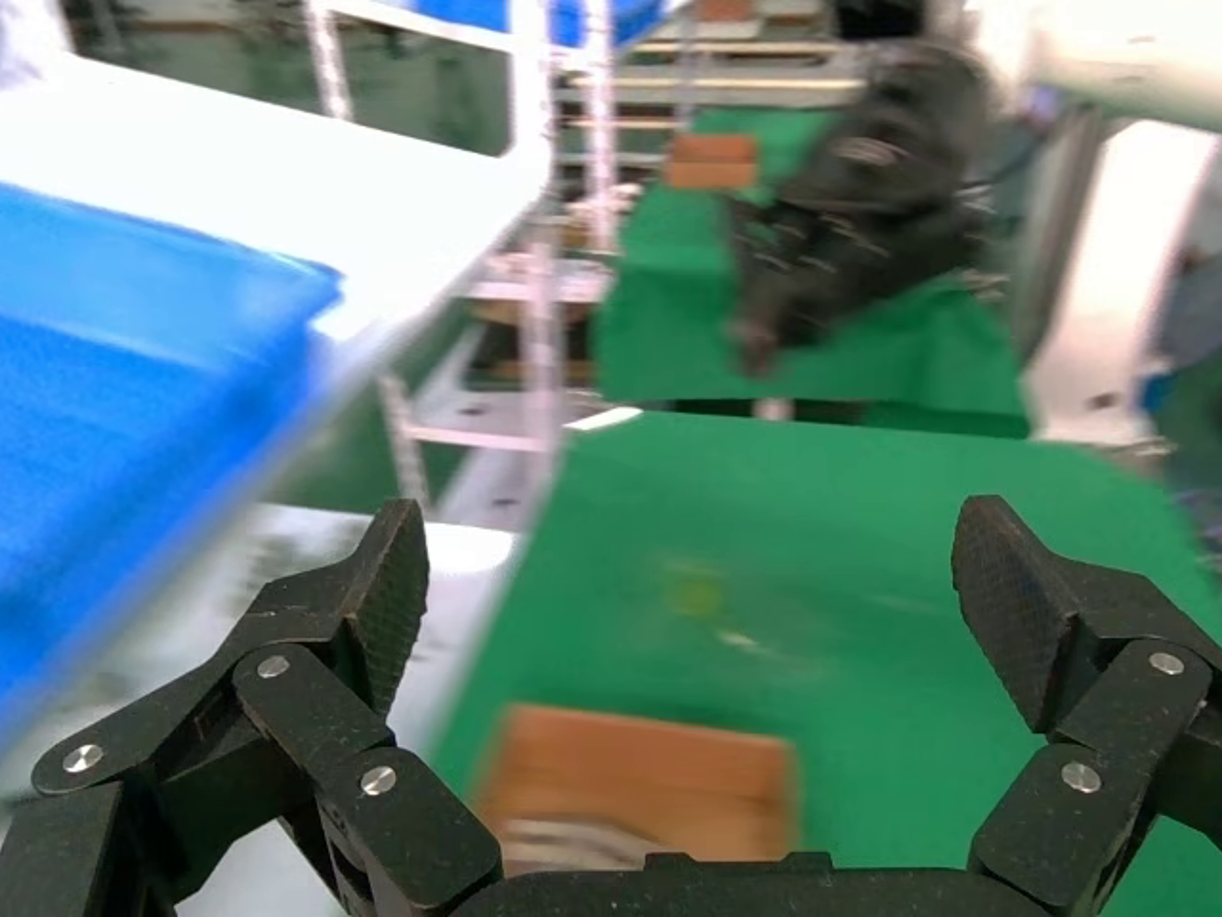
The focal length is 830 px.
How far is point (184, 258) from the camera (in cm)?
40.5
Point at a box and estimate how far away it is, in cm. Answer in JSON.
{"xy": [636, 784], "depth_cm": 54.9}
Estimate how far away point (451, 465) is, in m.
2.295
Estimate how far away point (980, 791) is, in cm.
56.2
